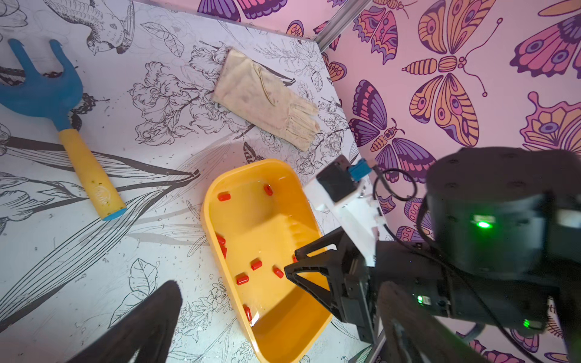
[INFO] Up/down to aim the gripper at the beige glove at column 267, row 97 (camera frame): up
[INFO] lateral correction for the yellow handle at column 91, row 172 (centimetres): left by 20.8
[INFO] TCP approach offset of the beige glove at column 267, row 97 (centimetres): 39.9
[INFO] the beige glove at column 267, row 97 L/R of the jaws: left
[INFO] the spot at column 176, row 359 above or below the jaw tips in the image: below
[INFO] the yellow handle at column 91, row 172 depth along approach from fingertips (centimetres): 14.0
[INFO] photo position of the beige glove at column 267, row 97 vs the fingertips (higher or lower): higher
